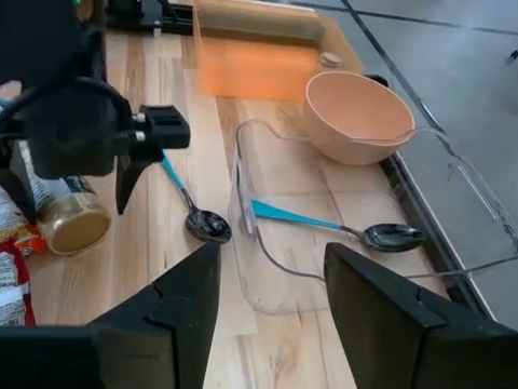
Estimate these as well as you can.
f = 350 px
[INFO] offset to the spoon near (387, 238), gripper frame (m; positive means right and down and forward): 0.153, 0.126, 0.256
